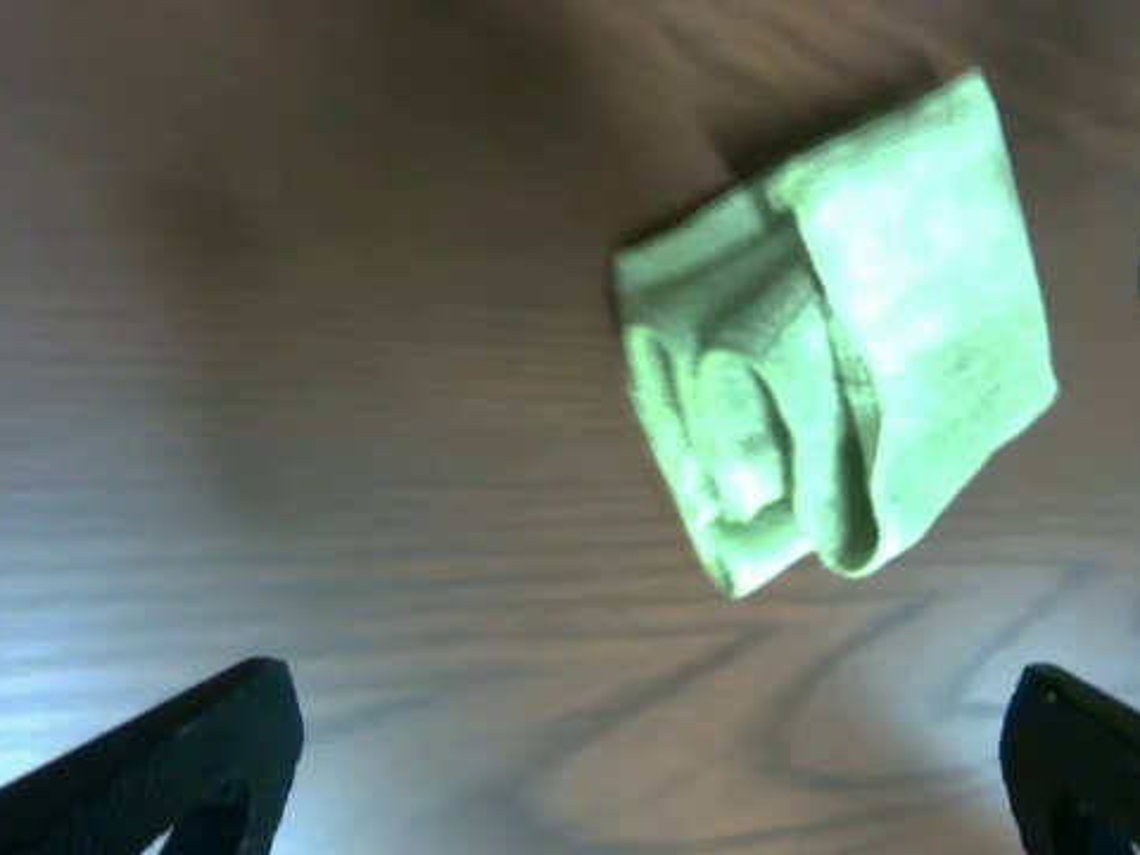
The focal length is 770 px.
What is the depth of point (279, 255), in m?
0.186
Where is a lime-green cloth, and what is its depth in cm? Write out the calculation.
Location: (837, 345)
Endpoints: (772, 172), (935, 515)
Apparent span = sqrt((935 - 772)^2 + (515 - 172)^2) = 380 px
Actual span ≈ 12.0 cm
Depth = focal length * actual span / apparent span = 770 * 12.0 / 380 = 24.3 cm
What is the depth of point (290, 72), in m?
0.185
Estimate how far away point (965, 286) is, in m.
0.247
